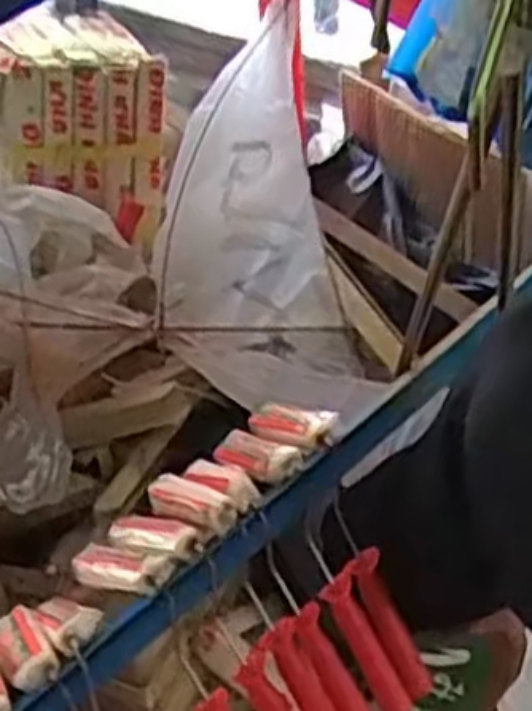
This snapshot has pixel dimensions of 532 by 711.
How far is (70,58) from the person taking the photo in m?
0.98

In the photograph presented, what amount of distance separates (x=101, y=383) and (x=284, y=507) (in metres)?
0.34

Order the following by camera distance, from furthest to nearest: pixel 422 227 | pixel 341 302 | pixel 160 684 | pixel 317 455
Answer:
pixel 422 227
pixel 341 302
pixel 160 684
pixel 317 455

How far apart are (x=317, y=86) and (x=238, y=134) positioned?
240 mm

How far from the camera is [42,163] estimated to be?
0.98 meters

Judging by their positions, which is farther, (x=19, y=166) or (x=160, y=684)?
(x=19, y=166)

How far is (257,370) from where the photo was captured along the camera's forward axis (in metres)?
0.85

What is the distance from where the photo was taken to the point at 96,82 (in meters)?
0.98

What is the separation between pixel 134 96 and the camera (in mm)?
994

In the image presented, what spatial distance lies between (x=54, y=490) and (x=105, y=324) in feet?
0.44

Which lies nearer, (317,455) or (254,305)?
(317,455)

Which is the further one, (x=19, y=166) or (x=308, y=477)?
(x=19, y=166)

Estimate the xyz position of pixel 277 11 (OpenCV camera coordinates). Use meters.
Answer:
(0.010, -0.281, 0.914)

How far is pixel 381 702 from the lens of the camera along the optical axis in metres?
0.75

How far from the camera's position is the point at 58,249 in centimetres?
91.1

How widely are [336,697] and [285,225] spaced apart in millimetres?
397

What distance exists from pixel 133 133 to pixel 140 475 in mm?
308

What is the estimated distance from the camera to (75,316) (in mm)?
856

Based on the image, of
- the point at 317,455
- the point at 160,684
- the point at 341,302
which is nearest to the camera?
the point at 317,455

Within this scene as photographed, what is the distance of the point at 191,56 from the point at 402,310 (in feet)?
1.36

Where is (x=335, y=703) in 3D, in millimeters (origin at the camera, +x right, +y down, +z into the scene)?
(45, 227, 718)

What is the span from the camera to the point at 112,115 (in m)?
0.99

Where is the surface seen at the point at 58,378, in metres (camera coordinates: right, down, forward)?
(-0.158, 0.018, 0.845)
